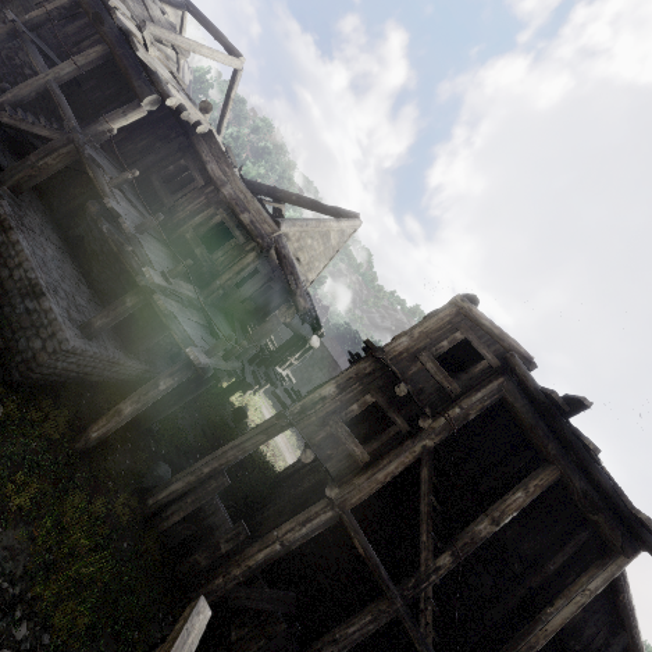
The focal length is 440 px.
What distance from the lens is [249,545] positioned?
10852 millimetres

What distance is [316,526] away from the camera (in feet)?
35.4

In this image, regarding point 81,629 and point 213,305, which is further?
point 213,305

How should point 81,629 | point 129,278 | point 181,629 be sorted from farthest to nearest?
point 129,278, point 81,629, point 181,629

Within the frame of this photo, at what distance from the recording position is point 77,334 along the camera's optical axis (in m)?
10.3

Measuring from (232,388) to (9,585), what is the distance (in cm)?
996

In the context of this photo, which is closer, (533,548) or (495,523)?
(495,523)

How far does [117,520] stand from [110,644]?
225 centimetres

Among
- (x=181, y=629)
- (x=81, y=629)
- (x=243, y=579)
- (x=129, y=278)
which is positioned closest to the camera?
(x=181, y=629)

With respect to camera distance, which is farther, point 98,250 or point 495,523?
point 98,250

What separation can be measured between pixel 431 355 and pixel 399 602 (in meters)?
5.54

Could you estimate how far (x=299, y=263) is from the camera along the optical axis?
16.9 metres

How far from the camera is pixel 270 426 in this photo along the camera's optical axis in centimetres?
1120

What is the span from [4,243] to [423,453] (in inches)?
438

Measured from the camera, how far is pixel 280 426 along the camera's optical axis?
11.2 metres

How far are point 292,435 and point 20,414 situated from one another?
23542 mm

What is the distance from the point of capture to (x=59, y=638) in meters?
7.72

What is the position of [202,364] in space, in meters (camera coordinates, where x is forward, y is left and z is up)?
(9.72, 2.72, -0.81)

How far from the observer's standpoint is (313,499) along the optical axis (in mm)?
12956

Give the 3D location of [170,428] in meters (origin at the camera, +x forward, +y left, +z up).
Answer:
(13.89, 4.83, -3.10)

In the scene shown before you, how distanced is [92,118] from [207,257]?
20.9 ft

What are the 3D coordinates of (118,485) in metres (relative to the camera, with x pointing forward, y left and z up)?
(10.56, 4.84, -3.66)

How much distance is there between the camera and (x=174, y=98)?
11.4 metres
